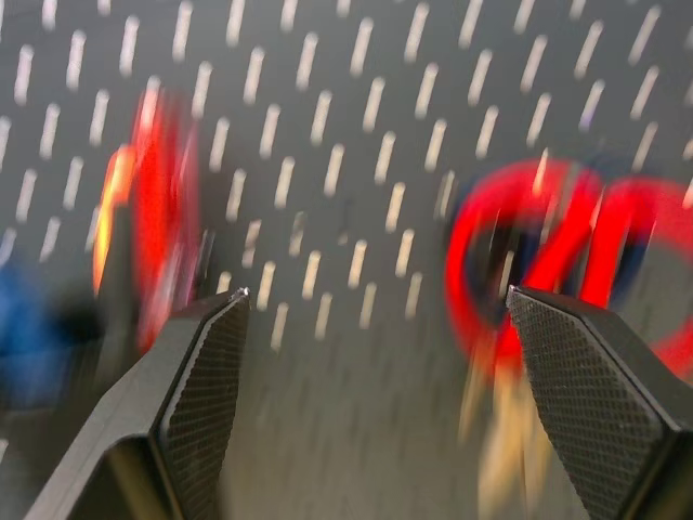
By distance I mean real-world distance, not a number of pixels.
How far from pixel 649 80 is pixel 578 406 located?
0.156 meters

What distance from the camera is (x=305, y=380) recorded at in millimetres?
227

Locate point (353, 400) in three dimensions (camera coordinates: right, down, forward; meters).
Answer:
(0.004, 0.075, 0.232)

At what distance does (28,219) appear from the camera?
7.35 inches

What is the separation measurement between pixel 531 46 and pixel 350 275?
0.119m

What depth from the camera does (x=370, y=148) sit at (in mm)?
179

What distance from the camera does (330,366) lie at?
22.2cm

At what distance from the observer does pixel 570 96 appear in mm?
170

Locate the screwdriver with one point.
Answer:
(162, 218)

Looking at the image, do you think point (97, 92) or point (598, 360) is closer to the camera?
point (598, 360)

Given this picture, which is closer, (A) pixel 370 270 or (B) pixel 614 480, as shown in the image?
(B) pixel 614 480

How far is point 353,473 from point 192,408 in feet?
0.715

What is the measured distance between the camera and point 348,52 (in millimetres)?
168

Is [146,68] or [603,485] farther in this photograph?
[146,68]

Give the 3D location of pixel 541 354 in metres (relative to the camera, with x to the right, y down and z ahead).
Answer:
(0.043, 0.020, 0.092)

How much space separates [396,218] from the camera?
0.188 metres

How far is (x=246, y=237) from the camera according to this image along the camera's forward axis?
0.194m

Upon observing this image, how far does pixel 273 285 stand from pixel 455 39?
13.0cm
